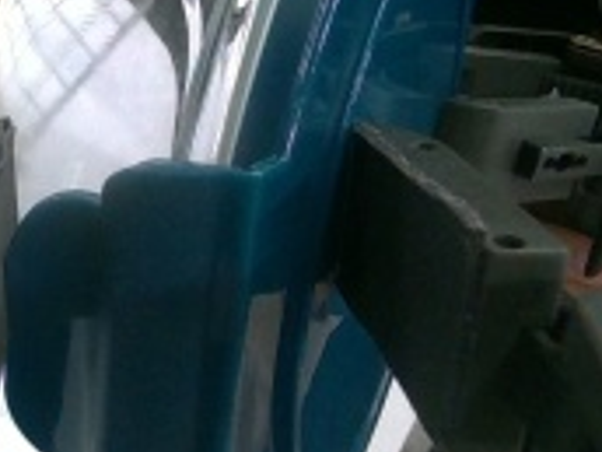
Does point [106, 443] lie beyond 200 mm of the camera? no
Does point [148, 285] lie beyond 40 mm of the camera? yes
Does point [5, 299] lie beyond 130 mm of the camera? no
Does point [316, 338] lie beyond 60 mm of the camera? yes
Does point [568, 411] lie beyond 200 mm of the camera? no
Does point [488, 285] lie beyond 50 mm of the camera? yes
